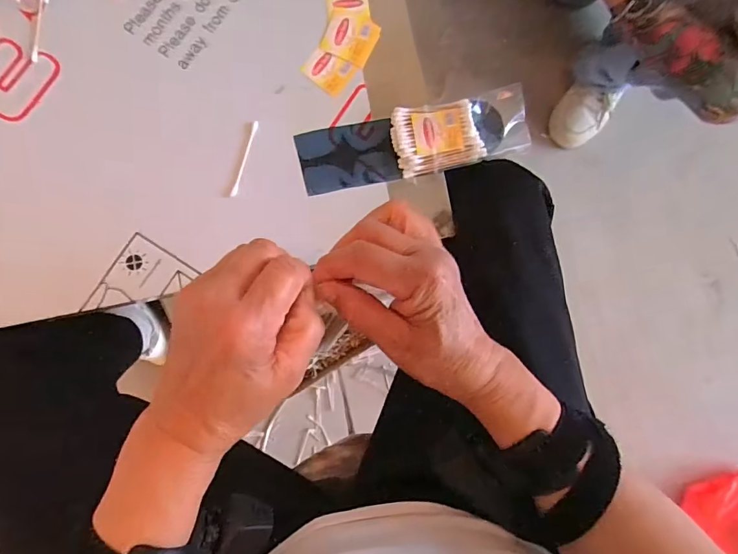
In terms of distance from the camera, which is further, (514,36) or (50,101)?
(514,36)

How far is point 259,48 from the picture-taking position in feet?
1.378

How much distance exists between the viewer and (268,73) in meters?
0.420

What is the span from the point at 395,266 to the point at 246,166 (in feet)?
0.753

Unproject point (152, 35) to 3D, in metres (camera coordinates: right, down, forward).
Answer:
(-0.199, -0.222, 0.410)

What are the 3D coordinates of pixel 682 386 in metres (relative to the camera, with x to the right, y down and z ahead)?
(0.715, 0.251, 1.020)

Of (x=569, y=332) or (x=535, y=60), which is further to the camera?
(x=535, y=60)

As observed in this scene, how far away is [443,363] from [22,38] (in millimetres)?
460

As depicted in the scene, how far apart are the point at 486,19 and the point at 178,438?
995 millimetres

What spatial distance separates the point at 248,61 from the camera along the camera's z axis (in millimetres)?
418

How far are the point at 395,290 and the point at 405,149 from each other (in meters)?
0.207

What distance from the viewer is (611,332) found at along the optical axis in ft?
3.616

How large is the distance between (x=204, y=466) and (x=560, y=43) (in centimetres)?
97.1

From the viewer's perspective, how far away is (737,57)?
1.677 feet

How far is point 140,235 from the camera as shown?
1.316ft

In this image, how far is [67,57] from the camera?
0.401 meters

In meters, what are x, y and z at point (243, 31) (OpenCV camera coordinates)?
(-0.118, -0.231, 0.419)

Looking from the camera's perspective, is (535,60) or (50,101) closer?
(50,101)

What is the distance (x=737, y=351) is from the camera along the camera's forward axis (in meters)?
1.213

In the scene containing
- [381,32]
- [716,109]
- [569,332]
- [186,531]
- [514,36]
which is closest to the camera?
[186,531]

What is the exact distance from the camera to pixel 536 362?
0.407m

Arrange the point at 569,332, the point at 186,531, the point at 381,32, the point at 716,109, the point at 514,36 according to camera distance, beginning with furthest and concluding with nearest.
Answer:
the point at 514,36, the point at 716,109, the point at 381,32, the point at 569,332, the point at 186,531

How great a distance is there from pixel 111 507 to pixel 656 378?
115.2 centimetres
